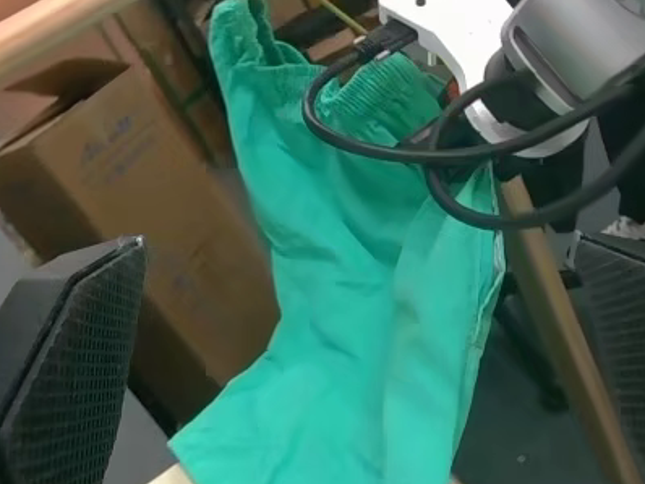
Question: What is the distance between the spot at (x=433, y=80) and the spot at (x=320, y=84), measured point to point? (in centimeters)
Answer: 6.2 cm

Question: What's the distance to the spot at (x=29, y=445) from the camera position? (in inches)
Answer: 2.6 in

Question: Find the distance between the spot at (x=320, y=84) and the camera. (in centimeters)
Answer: 31.5 cm

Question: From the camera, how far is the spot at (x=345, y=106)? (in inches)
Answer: 13.8 in

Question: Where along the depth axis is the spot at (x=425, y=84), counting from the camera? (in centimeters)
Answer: 33.6 cm

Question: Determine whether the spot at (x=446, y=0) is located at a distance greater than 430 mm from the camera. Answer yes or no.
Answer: no

